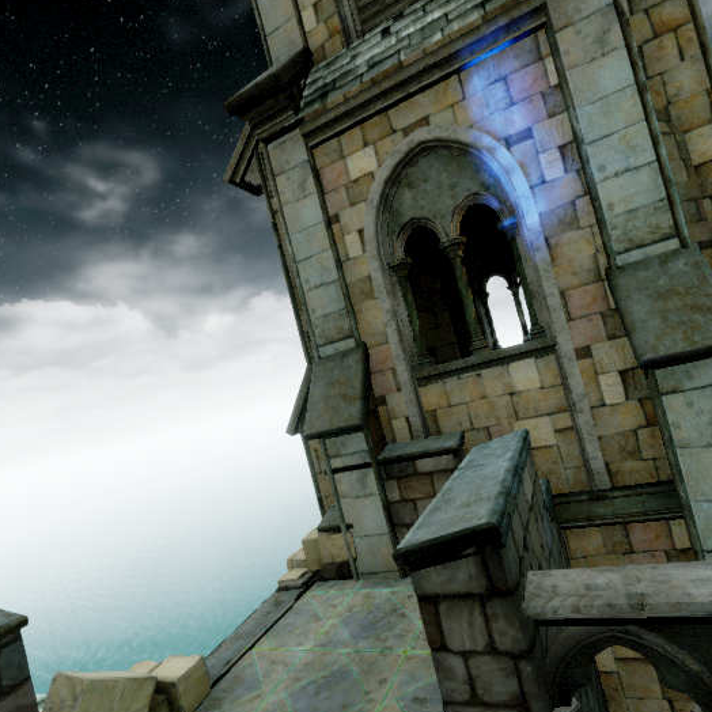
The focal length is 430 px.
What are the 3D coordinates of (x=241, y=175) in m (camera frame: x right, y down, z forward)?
(-2.08, -3.28, 8.21)

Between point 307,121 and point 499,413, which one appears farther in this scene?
point 307,121

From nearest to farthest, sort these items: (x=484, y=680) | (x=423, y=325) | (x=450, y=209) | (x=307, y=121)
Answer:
(x=484, y=680)
(x=450, y=209)
(x=307, y=121)
(x=423, y=325)

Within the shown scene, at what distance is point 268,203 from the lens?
8.03 m

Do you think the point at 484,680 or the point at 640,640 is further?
the point at 484,680

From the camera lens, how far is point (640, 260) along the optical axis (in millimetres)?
4890

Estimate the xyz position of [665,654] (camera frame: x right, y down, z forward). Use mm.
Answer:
(1639, 1581, 2165)

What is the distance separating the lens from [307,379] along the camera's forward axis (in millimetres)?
7758

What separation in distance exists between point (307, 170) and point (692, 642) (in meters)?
6.71

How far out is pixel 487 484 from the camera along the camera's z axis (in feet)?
10.3

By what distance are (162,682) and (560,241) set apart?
6350 millimetres

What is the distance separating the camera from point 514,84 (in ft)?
17.9

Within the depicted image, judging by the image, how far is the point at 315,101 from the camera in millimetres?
6507

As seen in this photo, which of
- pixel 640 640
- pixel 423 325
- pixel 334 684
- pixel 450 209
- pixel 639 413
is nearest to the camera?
pixel 640 640

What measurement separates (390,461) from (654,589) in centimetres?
379

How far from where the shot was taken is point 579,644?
234cm

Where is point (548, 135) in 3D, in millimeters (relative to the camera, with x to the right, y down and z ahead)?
(2351, -2676, 5305)

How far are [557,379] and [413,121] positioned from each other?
395 centimetres

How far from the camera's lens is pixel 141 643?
76.7 m

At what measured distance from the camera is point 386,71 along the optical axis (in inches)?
242

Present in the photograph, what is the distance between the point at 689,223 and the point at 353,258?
13.9 feet

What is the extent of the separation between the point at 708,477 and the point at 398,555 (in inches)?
150

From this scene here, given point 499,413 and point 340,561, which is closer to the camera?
point 499,413
